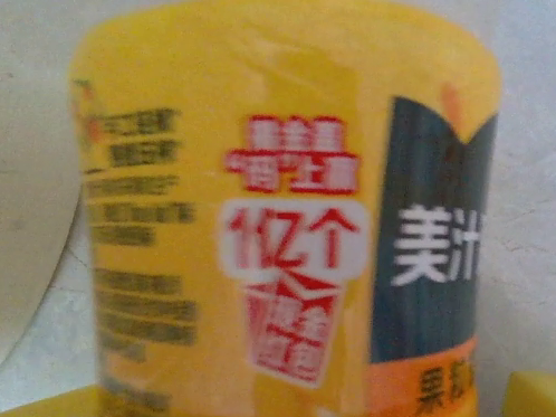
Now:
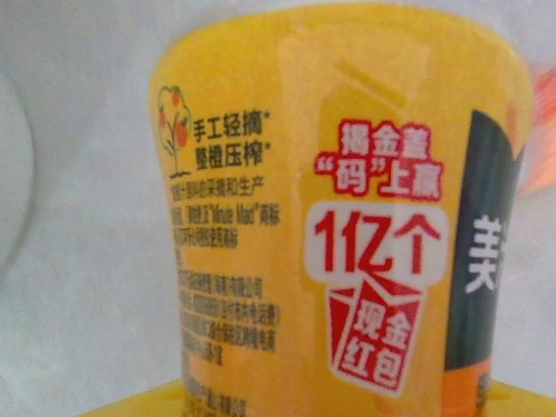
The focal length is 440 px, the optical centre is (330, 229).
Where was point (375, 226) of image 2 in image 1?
moved
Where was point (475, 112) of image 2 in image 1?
moved
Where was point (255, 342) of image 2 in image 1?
moved
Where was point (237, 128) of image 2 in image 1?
moved
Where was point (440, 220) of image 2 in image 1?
moved
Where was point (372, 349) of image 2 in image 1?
moved
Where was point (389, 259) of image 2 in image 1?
moved
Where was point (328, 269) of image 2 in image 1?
moved
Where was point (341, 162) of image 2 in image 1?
moved
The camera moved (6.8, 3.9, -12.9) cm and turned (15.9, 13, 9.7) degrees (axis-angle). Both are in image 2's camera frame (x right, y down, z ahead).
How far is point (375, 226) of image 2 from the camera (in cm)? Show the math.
Same point in image 1: it moved, so can't triangulate
Depth by eye ~ 4.9 cm
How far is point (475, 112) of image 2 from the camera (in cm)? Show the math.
Same point in image 1: it moved, so can't triangulate
Depth by eye ~ 5.2 cm
